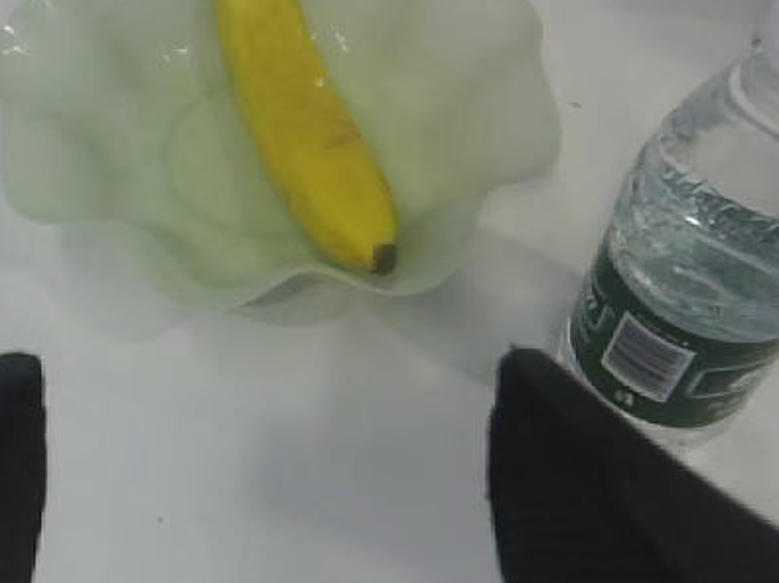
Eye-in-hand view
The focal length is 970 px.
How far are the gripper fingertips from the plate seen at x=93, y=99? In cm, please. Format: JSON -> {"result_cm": 30.2}
